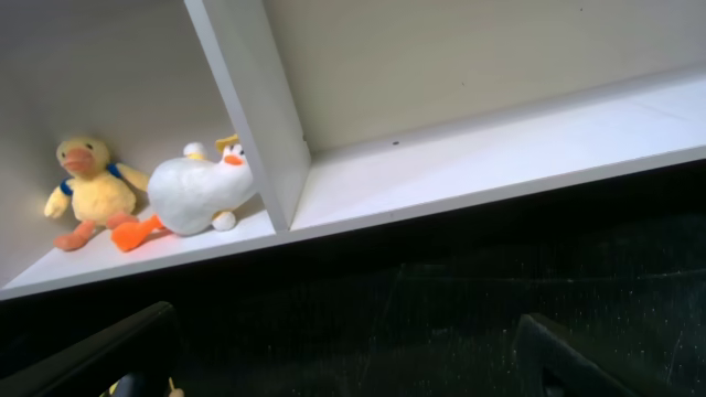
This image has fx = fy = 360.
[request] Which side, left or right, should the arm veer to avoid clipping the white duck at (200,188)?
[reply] right
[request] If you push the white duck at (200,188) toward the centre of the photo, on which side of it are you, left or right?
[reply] left
